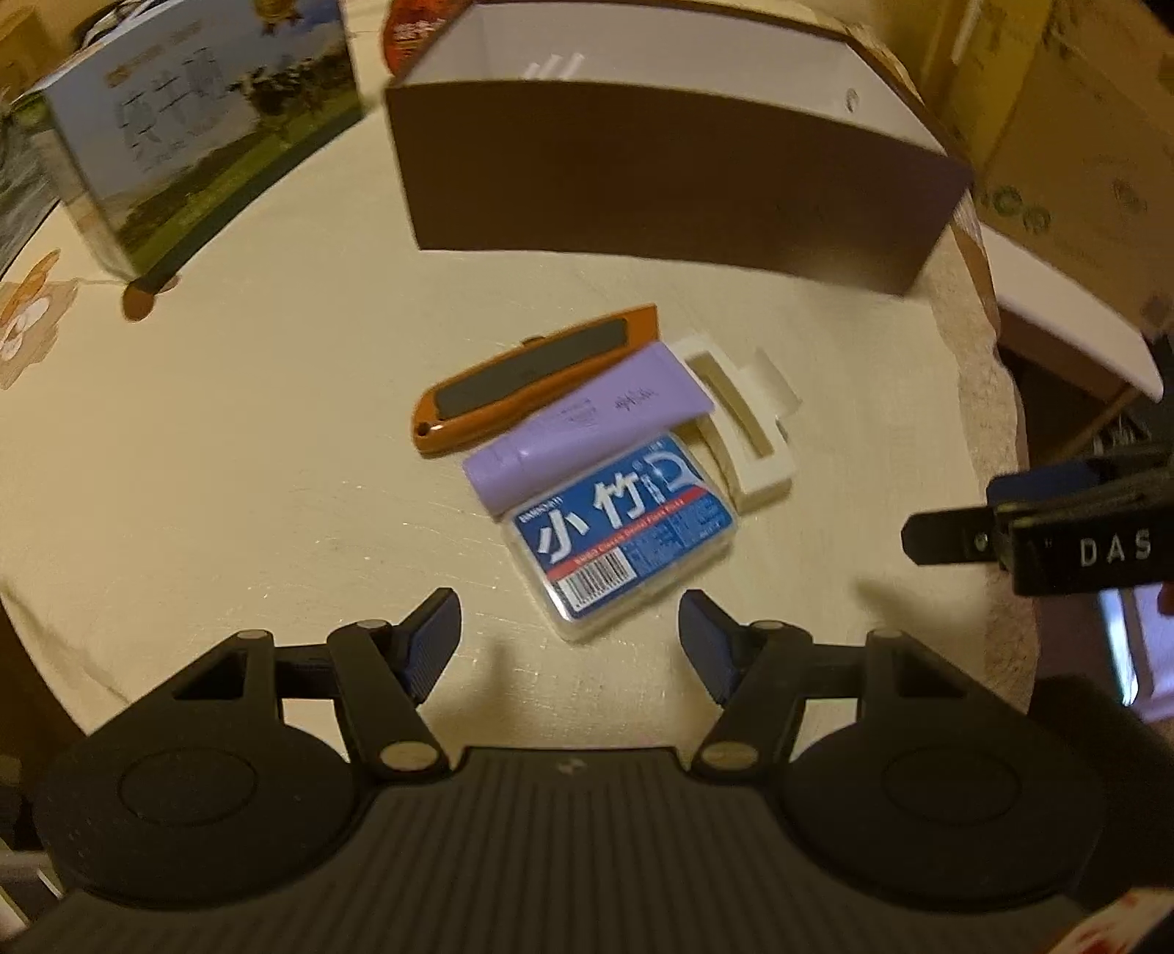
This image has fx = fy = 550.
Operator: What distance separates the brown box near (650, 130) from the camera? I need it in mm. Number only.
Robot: 242
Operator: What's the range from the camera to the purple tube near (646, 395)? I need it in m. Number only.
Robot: 0.239
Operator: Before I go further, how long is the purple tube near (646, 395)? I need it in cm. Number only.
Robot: 11.1
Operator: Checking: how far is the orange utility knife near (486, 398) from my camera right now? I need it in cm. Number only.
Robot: 25.1
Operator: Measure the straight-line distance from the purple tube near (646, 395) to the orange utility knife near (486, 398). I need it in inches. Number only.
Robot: 2.9
